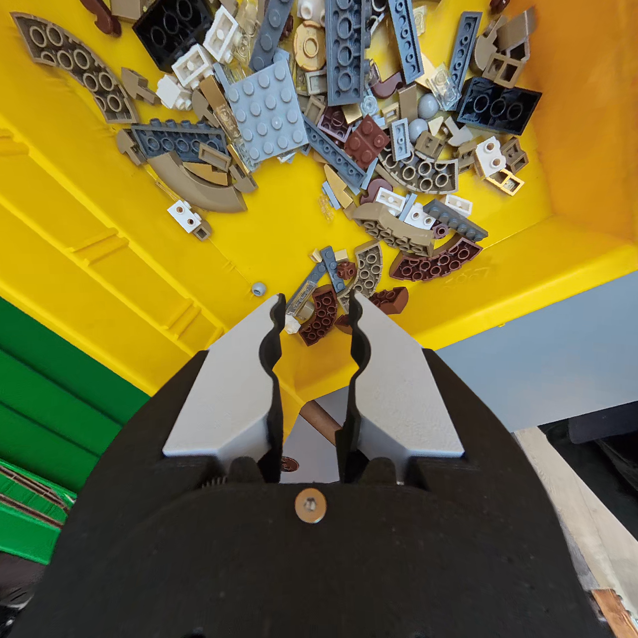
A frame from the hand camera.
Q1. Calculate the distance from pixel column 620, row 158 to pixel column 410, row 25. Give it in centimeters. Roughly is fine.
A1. Approximately 10 centimeters.

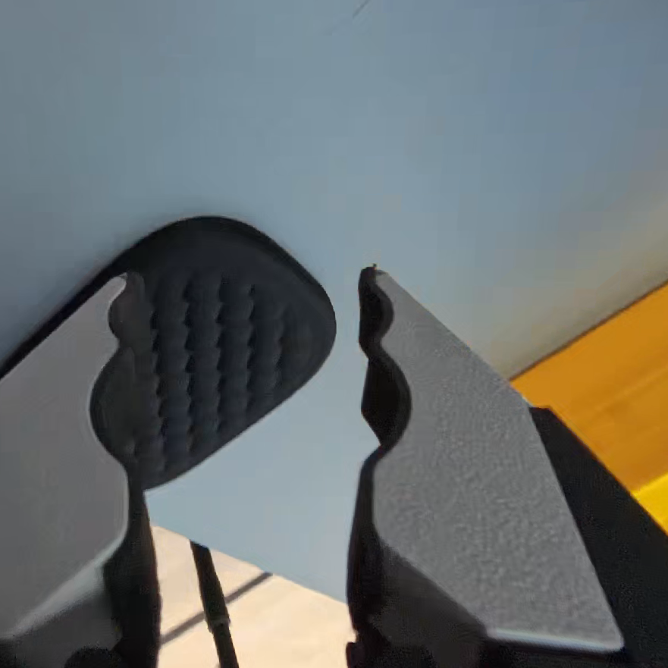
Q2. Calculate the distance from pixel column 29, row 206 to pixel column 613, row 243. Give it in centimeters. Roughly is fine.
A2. Approximately 31 centimeters.

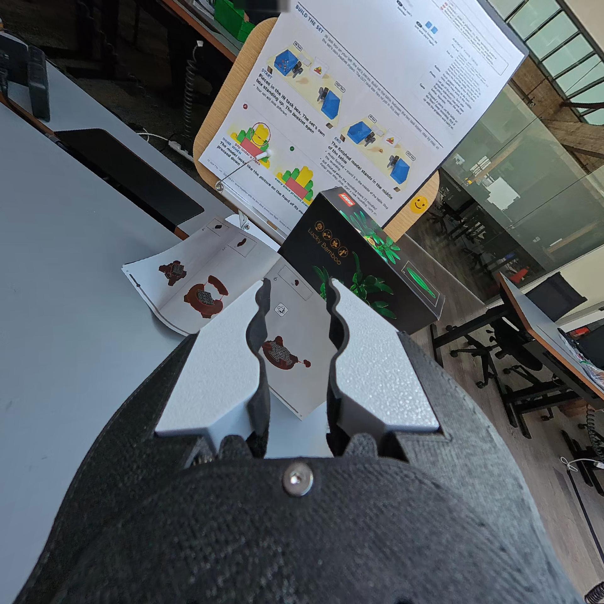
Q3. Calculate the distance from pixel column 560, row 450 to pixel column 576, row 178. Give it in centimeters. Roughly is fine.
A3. Approximately 314 centimeters.

